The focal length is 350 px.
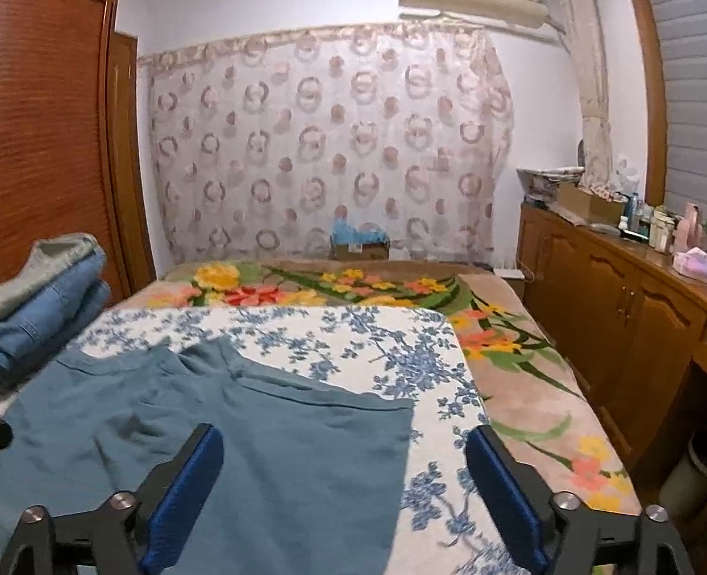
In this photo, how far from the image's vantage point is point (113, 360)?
12.39 inches

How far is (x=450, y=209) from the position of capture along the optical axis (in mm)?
2038

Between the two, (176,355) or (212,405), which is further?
(176,355)

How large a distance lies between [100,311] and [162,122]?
2.026m

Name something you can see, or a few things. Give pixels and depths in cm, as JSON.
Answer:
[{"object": "bed", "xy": [535, 396], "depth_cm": 63.9}, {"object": "floral sheet", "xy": [461, 516], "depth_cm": 16.7}, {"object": "shorts", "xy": [262, 459], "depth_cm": 20.7}]

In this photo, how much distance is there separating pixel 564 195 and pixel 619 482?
155.7 cm

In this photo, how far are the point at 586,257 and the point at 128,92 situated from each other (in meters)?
2.552

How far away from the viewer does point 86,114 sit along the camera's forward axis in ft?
3.064

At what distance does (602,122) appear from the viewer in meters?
1.451

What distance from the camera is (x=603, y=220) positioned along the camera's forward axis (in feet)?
4.442

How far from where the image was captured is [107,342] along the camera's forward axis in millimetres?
363

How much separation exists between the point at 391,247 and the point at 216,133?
1.289 metres

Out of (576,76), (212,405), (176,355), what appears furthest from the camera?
(576,76)

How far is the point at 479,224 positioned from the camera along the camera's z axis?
2.044 meters

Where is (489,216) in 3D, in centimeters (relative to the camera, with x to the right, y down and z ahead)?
(81.0, -44.2, 202.5)

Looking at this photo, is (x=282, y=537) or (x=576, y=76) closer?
(x=282, y=537)

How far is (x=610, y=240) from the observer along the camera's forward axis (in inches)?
46.62

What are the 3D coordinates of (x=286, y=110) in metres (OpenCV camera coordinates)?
(-0.379, -1.057, 1.903)
